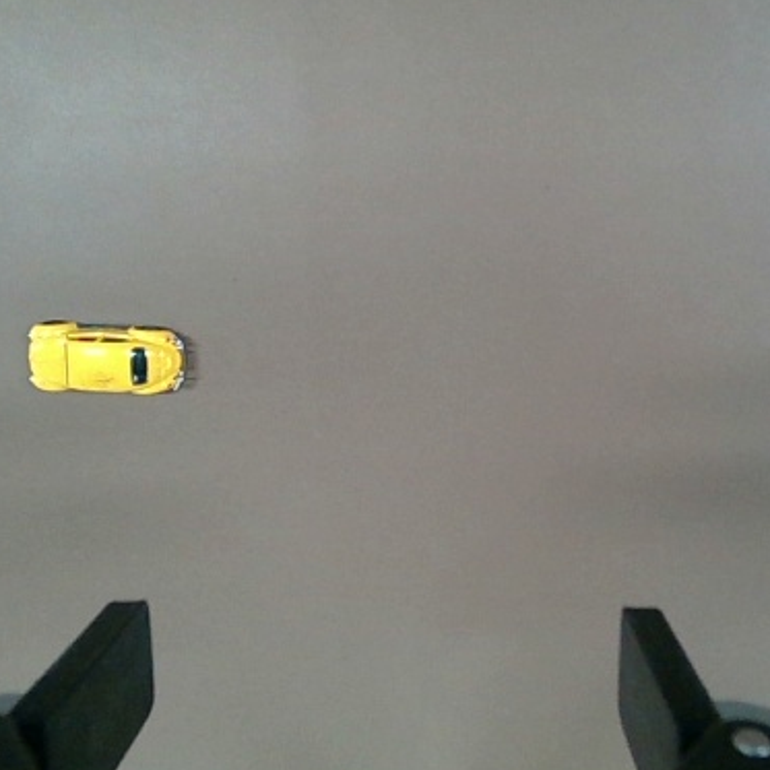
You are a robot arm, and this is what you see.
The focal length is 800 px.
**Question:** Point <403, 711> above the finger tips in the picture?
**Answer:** No.

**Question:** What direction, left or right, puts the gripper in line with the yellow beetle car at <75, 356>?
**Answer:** Left.

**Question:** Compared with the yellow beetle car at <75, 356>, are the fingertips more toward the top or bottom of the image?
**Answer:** Bottom.

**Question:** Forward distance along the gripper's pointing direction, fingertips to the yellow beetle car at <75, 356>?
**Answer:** ~0.378 meters.

